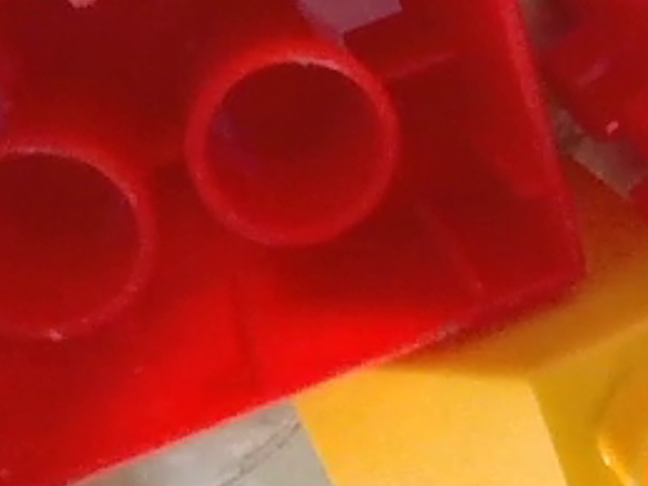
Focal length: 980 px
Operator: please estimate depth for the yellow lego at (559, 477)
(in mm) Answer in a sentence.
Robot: The depth at the yellow lego at (559, 477) is 66mm.
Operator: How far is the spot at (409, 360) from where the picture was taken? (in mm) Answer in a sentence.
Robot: By my estimate, the spot at (409, 360) is 70mm from the camera.
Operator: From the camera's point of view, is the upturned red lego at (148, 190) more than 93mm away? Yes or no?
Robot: no
